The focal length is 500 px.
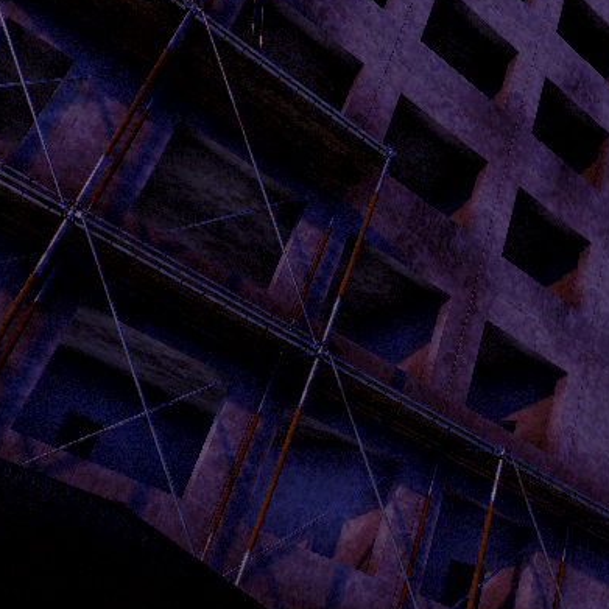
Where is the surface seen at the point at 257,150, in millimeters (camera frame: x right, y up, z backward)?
(-966, 2992, -10126)

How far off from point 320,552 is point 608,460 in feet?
25.1

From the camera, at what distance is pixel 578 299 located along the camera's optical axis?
14.1 metres

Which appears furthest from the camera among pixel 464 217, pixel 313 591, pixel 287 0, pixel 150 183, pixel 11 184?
pixel 464 217

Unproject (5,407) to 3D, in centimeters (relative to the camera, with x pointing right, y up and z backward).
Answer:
(-440, -151, -680)

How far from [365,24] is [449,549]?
13.5m

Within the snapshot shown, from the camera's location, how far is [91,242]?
6.28 meters

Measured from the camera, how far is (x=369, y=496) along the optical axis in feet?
36.3

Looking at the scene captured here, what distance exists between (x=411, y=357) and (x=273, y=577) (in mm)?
6350

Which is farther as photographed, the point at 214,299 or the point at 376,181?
the point at 376,181

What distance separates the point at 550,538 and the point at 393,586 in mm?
4484

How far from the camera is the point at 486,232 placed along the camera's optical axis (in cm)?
1284

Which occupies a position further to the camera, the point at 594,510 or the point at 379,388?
the point at 594,510

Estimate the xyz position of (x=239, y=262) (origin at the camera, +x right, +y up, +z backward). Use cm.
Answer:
(-196, 117, -1461)

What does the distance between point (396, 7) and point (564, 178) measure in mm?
6433

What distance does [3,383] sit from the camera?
6875mm

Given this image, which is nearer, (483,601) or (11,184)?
(11,184)

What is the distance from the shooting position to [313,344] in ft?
24.9

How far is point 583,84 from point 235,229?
1144 cm

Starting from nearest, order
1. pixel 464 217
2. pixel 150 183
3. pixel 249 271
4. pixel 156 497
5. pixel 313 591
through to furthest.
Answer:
pixel 156 497 → pixel 313 591 → pixel 150 183 → pixel 464 217 → pixel 249 271

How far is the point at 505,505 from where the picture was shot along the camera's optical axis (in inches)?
435

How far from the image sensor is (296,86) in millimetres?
8810

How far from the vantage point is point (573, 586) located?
11.5 meters
